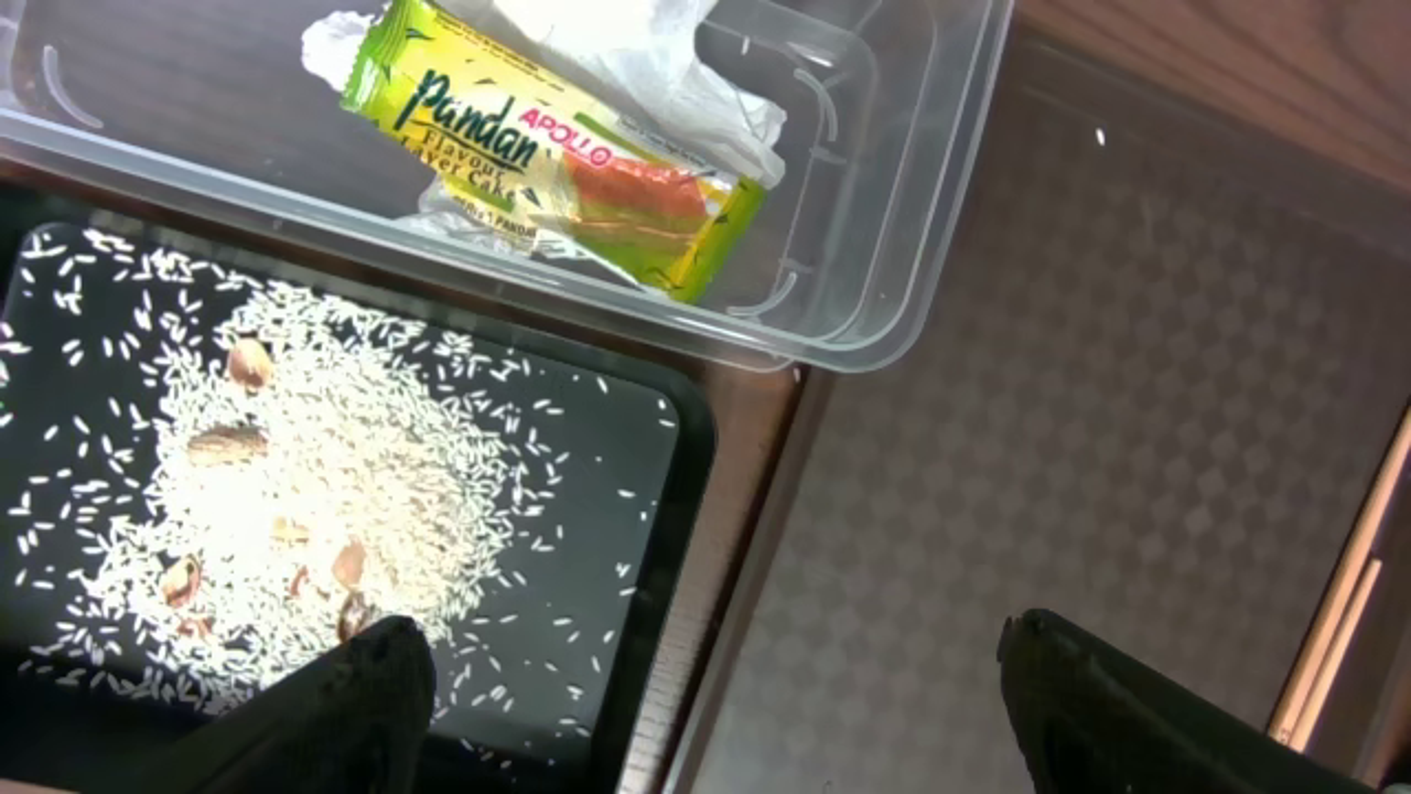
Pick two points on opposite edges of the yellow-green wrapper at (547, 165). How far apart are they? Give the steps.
Physical size ~ 13.2 cm
Opposite edges: (358, 60), (720, 261)
Apparent size = sqrt((720 - 358)**2 + (261 - 60)**2) = 414 px
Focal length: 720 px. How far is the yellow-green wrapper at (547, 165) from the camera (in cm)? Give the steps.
Distance from the camera = focal length * physical size / apparent size = 720 * 13.2 / 414 = 23.0 cm
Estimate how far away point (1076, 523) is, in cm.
31.3
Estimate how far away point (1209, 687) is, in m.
0.324
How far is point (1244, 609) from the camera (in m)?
0.325
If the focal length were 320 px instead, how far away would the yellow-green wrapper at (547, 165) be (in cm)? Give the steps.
Distance from the camera = focal length * physical size / apparent size = 320 * 13.2 / 414 = 10.2 cm
